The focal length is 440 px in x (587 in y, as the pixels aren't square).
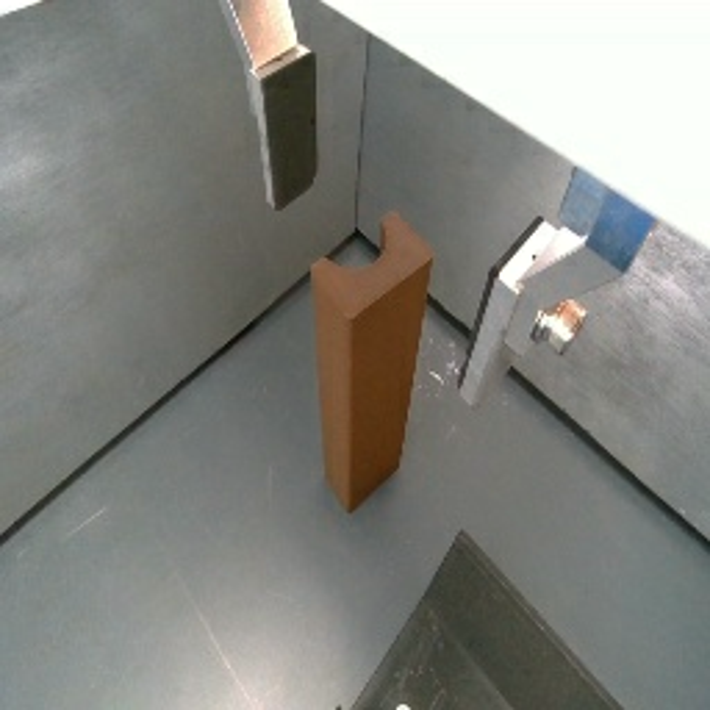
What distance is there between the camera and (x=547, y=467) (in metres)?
0.31

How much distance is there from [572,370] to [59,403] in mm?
359

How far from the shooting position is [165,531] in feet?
0.94

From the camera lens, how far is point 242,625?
260 millimetres

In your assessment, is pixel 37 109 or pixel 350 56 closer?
pixel 37 109

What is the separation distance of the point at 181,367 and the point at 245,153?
13.9 cm

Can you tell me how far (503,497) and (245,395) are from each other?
0.20 m

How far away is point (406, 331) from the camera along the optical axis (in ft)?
0.68

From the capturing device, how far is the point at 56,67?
28.5 centimetres

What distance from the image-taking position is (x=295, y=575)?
273 mm

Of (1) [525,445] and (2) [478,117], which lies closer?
(1) [525,445]

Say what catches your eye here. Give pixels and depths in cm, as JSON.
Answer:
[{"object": "tall orange-brown block", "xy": [367, 364], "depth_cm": 20.0}]

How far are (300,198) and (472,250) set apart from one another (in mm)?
150

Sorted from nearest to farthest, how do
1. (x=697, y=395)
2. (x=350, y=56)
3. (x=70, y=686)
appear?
(x=70, y=686) < (x=697, y=395) < (x=350, y=56)

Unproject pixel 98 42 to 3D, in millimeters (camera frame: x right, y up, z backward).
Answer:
(-171, 163, -296)

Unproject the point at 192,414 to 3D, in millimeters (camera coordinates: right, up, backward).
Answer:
(-116, -32, -327)

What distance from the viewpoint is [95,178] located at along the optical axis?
0.30m

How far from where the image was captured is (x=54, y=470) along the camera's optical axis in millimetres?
289
